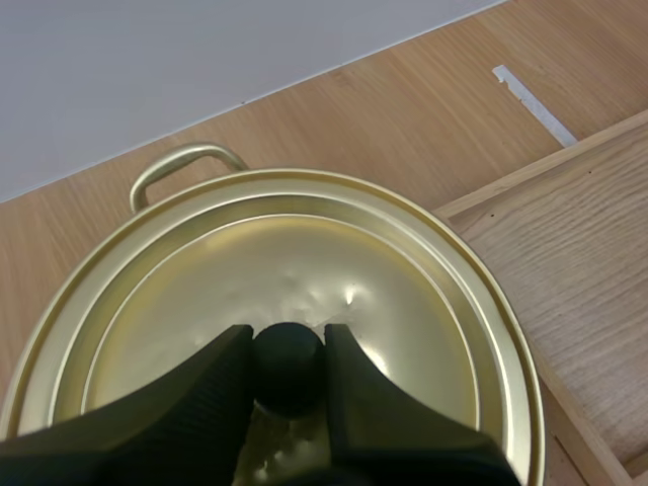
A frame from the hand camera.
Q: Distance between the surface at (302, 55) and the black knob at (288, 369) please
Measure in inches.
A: about 9.5 in
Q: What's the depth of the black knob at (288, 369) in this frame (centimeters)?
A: about 11.2 cm
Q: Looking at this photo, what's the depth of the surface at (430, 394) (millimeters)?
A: about 142 mm
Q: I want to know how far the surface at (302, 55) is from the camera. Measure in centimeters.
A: about 28.3 cm
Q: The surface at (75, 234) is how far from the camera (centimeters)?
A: about 25.2 cm
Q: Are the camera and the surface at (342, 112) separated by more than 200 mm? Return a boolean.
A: true
